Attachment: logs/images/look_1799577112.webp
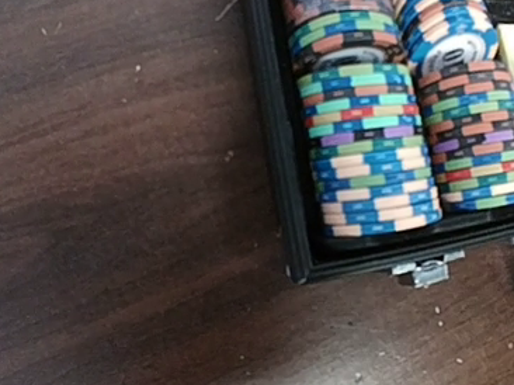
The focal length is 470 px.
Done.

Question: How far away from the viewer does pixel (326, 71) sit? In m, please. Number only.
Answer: 0.142

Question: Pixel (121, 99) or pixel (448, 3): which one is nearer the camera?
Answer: pixel (448, 3)

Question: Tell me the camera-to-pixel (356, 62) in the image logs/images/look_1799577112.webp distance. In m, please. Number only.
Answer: 0.142

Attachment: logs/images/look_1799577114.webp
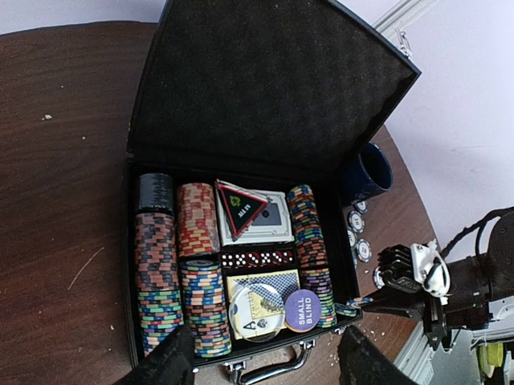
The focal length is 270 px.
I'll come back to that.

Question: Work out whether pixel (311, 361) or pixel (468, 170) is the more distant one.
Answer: pixel (468, 170)

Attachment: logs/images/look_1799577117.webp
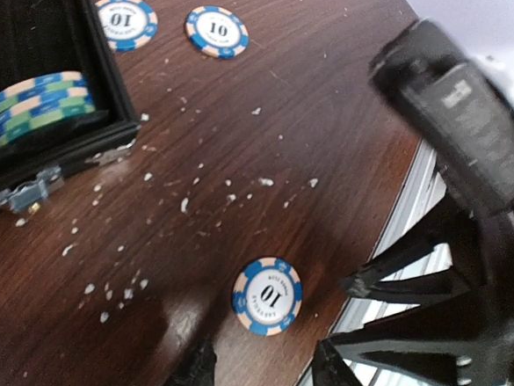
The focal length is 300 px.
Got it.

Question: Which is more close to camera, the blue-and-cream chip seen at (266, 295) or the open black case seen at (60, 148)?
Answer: open black case

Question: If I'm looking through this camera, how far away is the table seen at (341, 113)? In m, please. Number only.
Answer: 0.201

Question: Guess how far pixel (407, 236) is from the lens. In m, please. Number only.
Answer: 0.127

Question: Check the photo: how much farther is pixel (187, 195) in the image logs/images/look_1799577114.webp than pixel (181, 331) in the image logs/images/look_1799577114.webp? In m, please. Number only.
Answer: 0.171

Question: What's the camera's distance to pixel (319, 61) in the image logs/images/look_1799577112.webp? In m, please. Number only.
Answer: 0.146

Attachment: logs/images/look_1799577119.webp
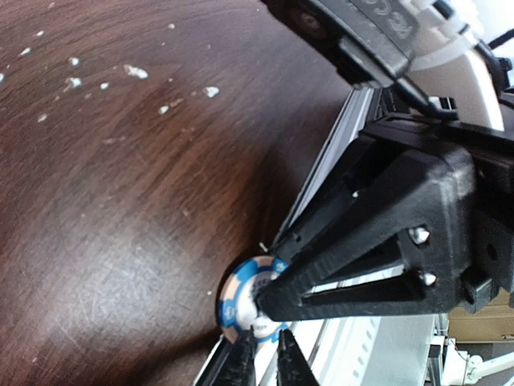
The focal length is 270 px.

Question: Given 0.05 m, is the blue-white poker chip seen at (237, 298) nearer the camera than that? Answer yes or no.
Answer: no

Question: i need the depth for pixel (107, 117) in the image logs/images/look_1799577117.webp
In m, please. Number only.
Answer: 0.092

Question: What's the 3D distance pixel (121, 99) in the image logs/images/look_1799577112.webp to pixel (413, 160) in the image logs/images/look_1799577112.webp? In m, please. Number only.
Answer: 0.109

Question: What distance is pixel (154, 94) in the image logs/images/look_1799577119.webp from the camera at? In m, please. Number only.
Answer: 0.083

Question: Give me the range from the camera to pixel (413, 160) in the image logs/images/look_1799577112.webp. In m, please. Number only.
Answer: 0.136

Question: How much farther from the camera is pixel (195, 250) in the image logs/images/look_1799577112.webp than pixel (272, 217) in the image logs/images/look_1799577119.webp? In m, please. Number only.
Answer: 0.047

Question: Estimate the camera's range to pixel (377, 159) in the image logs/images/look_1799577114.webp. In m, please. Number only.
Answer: 0.425

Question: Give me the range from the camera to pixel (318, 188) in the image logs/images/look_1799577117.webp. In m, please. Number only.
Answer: 0.176

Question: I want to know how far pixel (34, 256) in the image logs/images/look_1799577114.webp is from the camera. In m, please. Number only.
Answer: 0.184

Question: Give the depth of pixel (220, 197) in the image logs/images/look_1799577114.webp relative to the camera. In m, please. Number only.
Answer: 0.287

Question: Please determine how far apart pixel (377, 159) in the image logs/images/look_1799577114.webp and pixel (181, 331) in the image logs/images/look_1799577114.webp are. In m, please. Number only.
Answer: 0.421

